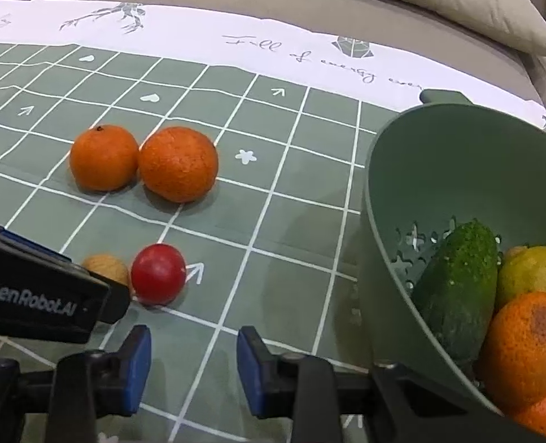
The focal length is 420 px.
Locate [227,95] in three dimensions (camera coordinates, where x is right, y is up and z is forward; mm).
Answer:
(-34, 102, 333)

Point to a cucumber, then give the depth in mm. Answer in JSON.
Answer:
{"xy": [455, 283], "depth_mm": 144}

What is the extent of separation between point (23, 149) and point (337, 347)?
0.805 ft

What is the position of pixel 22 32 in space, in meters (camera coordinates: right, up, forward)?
(-0.291, 0.236, 0.410)

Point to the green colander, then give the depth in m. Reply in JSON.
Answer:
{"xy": [484, 170], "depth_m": 0.236}

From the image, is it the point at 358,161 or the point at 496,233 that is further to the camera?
the point at 358,161

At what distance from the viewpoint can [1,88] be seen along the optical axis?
1.035 ft

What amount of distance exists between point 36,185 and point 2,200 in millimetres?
24

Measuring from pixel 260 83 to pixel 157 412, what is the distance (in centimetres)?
28.1

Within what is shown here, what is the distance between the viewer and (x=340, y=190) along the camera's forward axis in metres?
0.271

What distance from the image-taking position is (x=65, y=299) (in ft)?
0.310

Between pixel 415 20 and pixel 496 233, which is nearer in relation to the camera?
pixel 496 233

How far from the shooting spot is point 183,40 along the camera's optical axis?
1.328 feet

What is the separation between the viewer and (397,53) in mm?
451

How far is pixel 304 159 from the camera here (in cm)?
28.7

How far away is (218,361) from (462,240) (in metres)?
0.131

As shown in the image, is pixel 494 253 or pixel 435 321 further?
pixel 494 253

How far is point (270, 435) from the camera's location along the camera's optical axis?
0.163 m

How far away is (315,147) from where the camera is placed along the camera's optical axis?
298 mm
